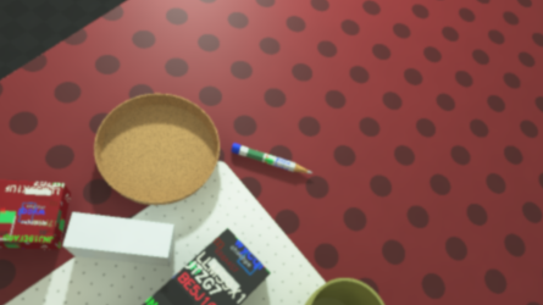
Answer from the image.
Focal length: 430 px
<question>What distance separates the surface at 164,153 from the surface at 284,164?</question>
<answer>Approximately 13 cm</answer>
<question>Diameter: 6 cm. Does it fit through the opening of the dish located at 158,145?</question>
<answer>Yep</answer>
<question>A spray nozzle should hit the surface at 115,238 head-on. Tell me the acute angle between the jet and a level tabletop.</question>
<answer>Approximately 90°</answer>
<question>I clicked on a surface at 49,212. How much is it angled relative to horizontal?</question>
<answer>Approximately 0°</answer>
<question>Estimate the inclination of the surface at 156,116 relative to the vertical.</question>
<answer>Approximately 90°</answer>
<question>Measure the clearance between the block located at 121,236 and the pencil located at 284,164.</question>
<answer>Approximately 11 cm</answer>
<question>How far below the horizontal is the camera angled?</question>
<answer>Approximately 63°</answer>
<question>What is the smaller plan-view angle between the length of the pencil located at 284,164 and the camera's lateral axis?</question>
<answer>Approximately 15°</answer>
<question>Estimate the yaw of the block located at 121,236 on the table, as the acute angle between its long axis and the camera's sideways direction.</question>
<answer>Approximately 5°</answer>
